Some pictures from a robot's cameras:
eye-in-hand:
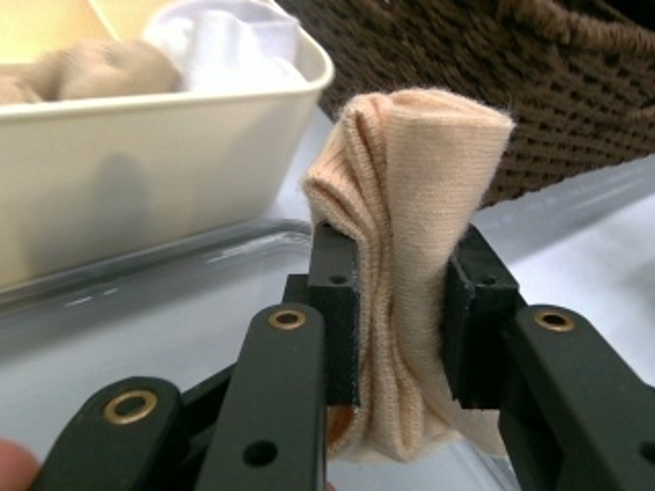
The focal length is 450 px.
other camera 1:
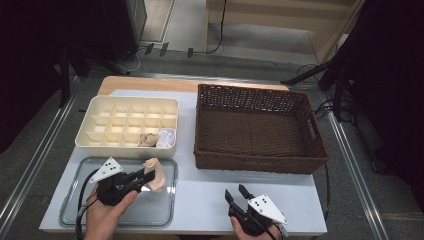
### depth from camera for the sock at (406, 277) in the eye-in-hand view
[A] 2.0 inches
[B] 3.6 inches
B

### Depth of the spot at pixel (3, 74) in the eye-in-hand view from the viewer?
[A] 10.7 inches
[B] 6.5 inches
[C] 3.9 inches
B

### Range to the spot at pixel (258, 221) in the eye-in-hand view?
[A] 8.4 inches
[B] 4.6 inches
A

